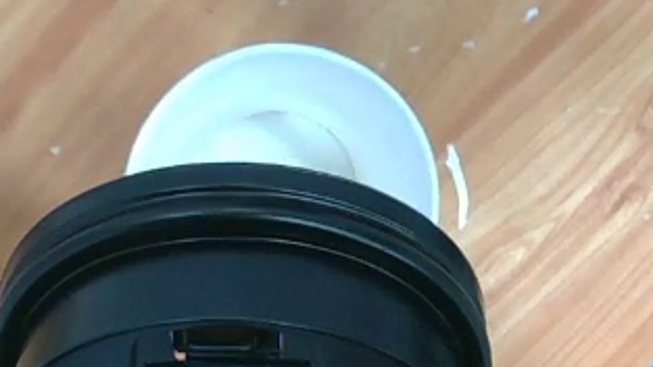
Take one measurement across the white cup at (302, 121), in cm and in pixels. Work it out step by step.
Real span ≈ 7.5 cm
Opposite edges: (163, 100), (429, 142)
Apparent span = sqrt((429 - 163)^2 + (142 - 100)^2) = 269 px
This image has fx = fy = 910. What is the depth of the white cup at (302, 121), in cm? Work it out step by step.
Depth = focal length * real span / apparent span = 910 * 7.5 / 269 = 25.4 cm
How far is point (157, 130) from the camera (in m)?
0.255
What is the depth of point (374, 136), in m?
0.265
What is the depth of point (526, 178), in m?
0.360
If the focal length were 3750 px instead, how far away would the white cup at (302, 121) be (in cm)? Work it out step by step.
Depth = focal length * real span / apparent span = 3750 * 7.5 / 269 = 104.6 cm
